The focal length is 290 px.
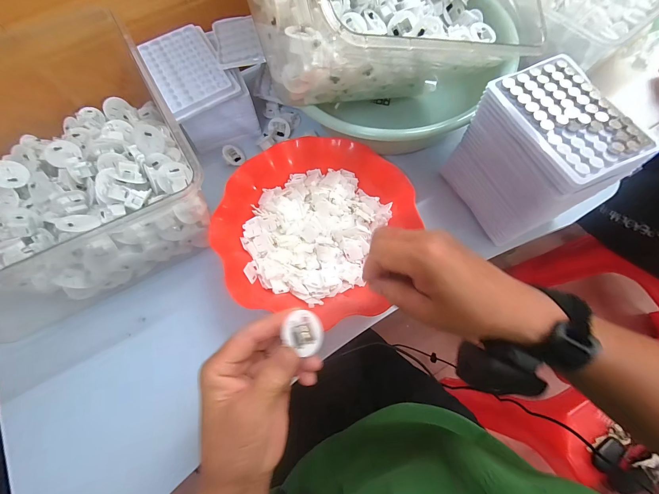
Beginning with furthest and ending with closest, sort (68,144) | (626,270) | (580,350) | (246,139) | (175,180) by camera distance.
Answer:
(626,270)
(246,139)
(68,144)
(175,180)
(580,350)

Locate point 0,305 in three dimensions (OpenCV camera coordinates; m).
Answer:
(-0.387, 0.069, 0.347)

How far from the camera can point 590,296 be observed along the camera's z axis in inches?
44.18

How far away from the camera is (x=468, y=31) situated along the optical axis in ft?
1.176

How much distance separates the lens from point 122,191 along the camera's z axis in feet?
0.960

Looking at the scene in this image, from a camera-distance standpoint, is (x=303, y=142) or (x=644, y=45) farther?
(x=644, y=45)

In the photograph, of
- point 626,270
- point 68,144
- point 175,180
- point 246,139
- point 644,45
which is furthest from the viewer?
point 626,270

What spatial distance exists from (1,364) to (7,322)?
1.80 inches

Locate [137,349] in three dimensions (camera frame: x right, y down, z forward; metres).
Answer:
(-0.216, 0.115, 0.332)

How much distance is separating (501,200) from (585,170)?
86 mm

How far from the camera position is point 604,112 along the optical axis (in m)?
0.268

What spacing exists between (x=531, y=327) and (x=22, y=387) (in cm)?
48.1

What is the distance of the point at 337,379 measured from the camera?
0.441m

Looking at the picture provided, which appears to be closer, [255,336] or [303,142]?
[255,336]

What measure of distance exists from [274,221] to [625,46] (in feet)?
2.378

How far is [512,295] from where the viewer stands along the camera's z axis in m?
0.199

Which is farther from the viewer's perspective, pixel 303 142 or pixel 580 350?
pixel 303 142

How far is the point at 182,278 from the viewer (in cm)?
37.2

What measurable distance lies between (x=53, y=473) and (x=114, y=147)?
0.336 m

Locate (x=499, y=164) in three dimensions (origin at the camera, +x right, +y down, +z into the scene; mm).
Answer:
(183, -89, 317)

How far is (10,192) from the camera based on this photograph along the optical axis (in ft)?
1.073

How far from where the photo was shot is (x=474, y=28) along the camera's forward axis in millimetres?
360

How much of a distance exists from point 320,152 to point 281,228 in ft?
0.354
